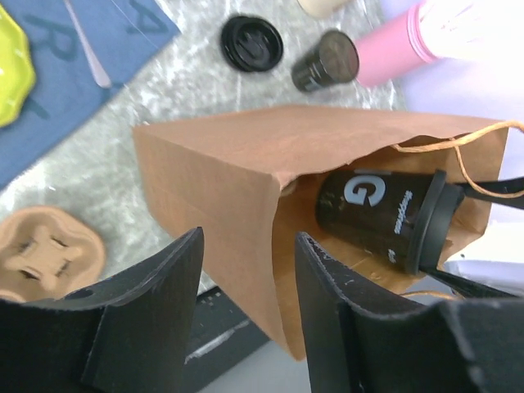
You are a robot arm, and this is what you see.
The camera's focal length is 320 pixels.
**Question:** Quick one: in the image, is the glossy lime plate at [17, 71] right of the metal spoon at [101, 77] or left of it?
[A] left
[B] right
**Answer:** [A]

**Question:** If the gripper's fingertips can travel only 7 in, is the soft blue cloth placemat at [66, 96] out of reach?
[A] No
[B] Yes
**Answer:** [B]

